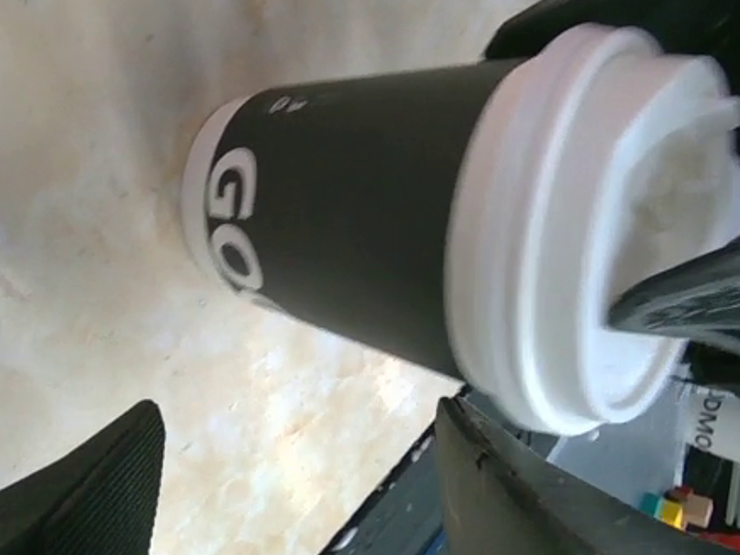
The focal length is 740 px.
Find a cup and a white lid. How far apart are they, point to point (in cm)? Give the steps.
Cup: at (433, 209), depth: about 14.5 cm
White lid: at (594, 184), depth: about 13.1 cm
Offset in the image plane: about 2.7 cm
Depth offset = 14.5 - 13.1 = 1.4 cm
Total distance = sqrt(offset in the image plane^2 + depth offset^2) = sqrt(2.7^2 + 1.4^2) = 3.0 cm
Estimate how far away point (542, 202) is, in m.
0.134
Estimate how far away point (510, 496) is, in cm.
9.4
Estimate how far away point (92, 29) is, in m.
0.178
